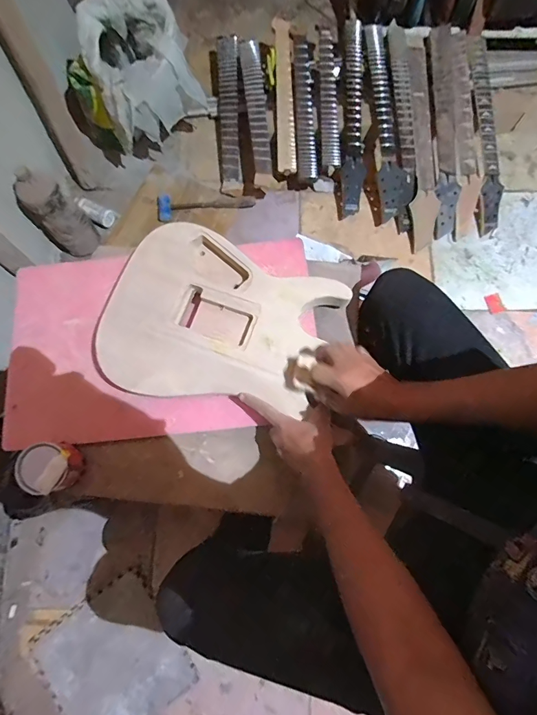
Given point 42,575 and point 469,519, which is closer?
point 469,519

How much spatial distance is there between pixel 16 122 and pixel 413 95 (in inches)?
44.32

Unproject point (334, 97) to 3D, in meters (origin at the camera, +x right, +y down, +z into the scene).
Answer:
(0.204, -0.809, 1.166)

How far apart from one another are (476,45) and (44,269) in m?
1.443

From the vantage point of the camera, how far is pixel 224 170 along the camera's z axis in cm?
117.8

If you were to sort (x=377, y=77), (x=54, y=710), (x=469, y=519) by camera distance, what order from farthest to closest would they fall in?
1. (x=377, y=77)
2. (x=54, y=710)
3. (x=469, y=519)

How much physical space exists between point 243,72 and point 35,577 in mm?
1579

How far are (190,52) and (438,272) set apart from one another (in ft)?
3.834

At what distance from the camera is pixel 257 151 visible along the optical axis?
1.098 metres

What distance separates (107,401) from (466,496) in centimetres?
54.6

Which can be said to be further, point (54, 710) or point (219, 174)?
point (219, 174)

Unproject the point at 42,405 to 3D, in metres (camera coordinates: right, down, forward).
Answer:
(-0.382, 0.081, 0.633)

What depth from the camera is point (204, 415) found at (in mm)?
629

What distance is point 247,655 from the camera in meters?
0.468

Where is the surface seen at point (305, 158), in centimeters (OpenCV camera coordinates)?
(11.1, -60.7, 114.3)

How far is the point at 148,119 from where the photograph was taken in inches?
39.90

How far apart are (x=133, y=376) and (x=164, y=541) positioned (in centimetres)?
59.0

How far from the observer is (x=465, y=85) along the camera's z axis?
3.799 ft

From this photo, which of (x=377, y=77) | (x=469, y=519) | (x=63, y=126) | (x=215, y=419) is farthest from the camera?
(x=377, y=77)

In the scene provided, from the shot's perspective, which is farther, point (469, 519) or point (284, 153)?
point (284, 153)

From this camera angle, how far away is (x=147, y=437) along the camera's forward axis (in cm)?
62.0

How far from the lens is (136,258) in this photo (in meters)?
0.607

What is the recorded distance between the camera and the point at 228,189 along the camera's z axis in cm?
117.0
